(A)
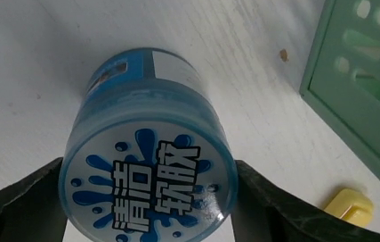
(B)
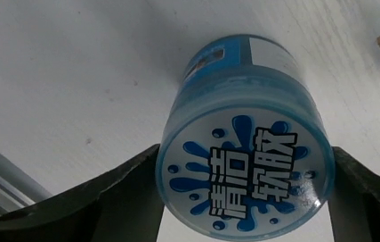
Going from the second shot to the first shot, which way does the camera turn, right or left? right
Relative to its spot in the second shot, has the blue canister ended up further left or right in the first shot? left
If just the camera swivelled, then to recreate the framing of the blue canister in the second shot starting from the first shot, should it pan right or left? left
